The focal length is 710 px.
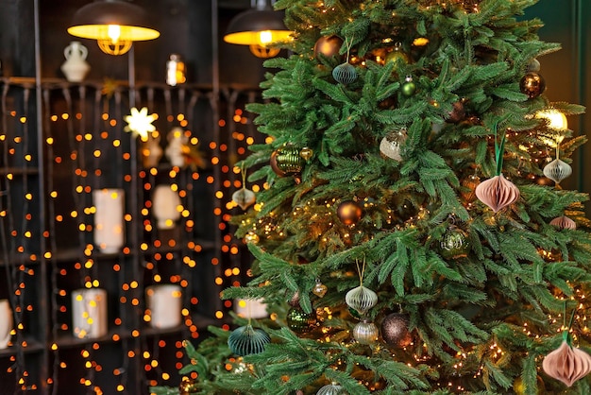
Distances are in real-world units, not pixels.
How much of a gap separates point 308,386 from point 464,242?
0.55 m

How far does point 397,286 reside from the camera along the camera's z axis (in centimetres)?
161

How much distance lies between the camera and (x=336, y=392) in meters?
1.63

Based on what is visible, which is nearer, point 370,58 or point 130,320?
point 370,58

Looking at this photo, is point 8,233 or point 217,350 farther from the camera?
point 8,233

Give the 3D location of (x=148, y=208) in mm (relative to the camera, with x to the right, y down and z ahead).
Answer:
(-741, 55, 3584)

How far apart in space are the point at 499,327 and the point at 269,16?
68.1 inches

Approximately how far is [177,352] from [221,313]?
31 cm

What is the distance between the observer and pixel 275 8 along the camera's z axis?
1.94m

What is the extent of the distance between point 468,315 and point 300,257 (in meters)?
0.98

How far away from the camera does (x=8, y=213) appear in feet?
10.7

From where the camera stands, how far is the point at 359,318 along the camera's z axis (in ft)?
6.11

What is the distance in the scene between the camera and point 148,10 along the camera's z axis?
11.9 ft

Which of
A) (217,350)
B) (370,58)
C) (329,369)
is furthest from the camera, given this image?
(217,350)

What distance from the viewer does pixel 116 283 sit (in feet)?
11.7

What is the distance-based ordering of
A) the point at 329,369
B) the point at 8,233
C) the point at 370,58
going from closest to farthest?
the point at 329,369 < the point at 370,58 < the point at 8,233

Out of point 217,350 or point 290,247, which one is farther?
point 217,350

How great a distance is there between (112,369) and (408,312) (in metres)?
2.20

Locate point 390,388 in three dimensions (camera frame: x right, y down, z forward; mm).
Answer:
(217, 437, 1622)

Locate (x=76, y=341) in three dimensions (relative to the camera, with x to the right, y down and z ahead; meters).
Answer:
(-1.00, 0.66, 3.25)

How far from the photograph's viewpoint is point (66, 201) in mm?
3475

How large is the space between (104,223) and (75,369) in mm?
741

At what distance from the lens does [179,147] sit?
3.51 m
